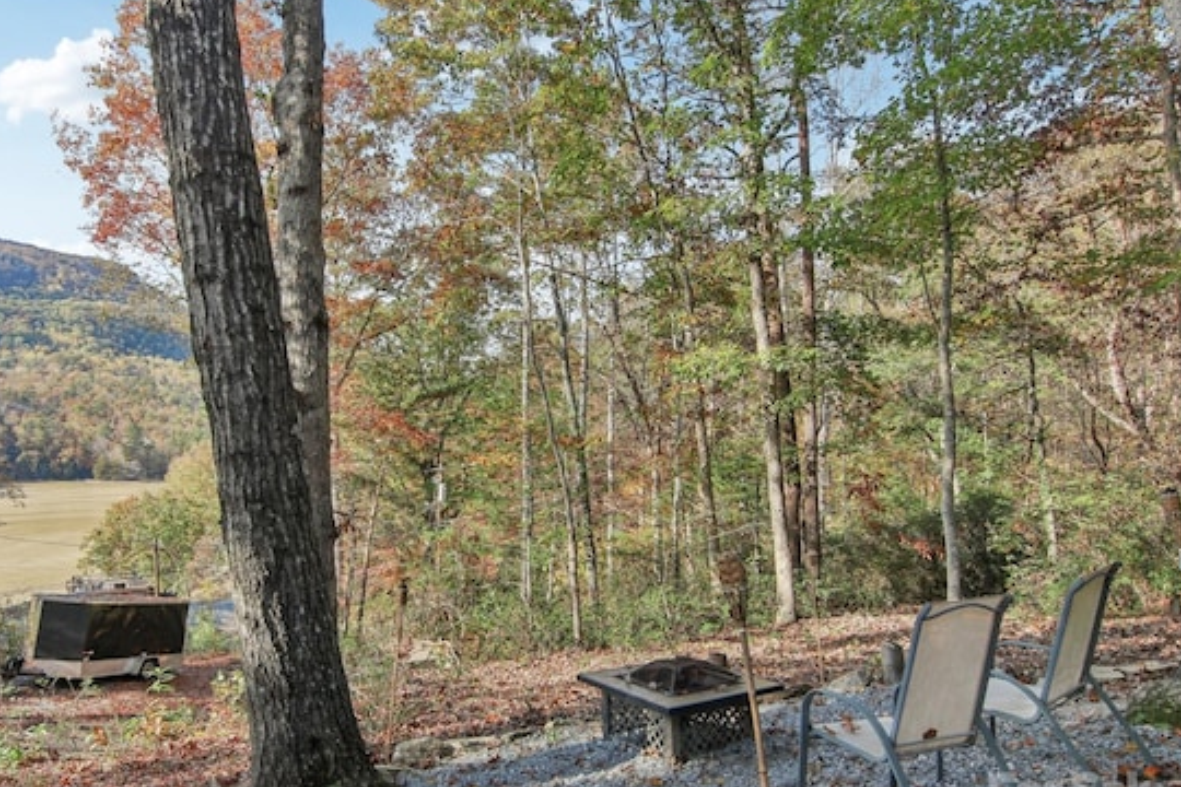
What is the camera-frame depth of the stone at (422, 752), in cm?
424.6
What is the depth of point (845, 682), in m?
4.539
